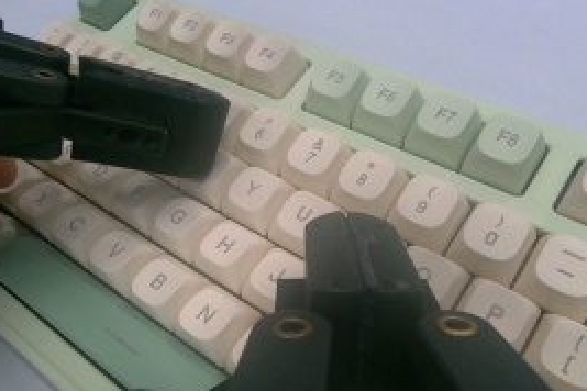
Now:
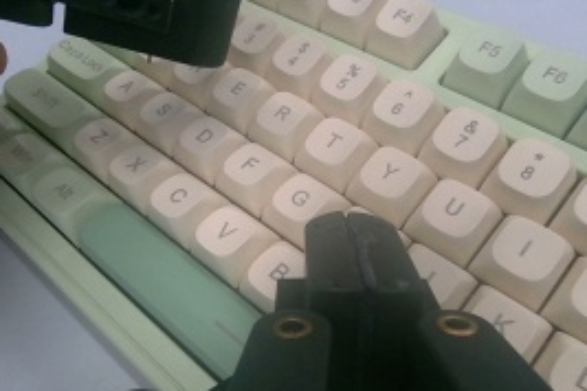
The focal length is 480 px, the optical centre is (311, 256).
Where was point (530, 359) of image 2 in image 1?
hidden
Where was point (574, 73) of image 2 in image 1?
[401, 92]
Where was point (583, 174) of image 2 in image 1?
[414, 176]
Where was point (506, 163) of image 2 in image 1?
[345, 172]
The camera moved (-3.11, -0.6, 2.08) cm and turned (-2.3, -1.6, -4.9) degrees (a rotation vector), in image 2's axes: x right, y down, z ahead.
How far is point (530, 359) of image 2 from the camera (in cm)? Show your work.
Match in image 1: hidden, so can't triangulate
Depth by eye ≈ 9.7 cm
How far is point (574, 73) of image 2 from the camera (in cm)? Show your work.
Match in image 1: (401, 92)
Lens distortion: small
Without the rotation = (401, 92) rotated by (2.3, 1.6, 4.9) degrees = (431, 78)
Shift in x = 431 - 574 = -143 px
Pixels from centre = 431 - 311 = 120 px
Depth = (focal length * move right - pixels from centre * move ahead) / shift = (480 * (-3.11) - 120 * 2.08) / (-143) = (-1492.8 - 249.6) / (-143) = -1742.4 / (-143) = 12.2 cm
